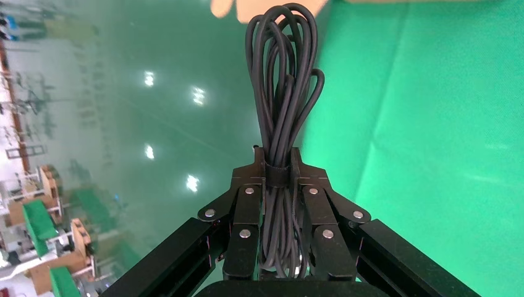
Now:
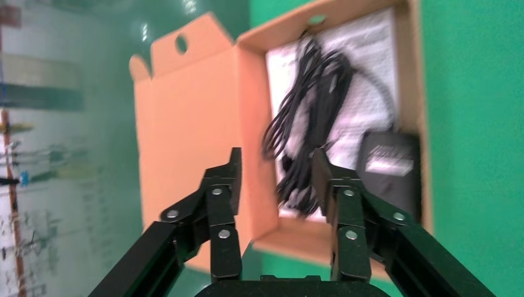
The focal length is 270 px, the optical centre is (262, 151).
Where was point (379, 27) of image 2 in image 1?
out of view
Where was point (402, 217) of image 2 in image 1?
on the gripper
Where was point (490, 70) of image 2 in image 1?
out of view
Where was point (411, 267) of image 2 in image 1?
on the gripper
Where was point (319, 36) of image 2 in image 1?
out of view
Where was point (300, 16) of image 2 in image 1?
out of view
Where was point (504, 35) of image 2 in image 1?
out of view
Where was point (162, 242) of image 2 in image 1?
on the gripper
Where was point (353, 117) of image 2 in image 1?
out of view
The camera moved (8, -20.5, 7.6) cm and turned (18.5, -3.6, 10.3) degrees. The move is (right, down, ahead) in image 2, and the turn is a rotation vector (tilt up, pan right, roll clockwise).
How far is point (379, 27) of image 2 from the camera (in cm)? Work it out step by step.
Match in image 1: out of view, so can't triangulate
Estimated depth ≈ 24.4 cm
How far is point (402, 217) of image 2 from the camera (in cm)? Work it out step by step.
Match in image 1: it moves with the camera, so can't triangulate
Estimated depth ≈ 10.5 cm
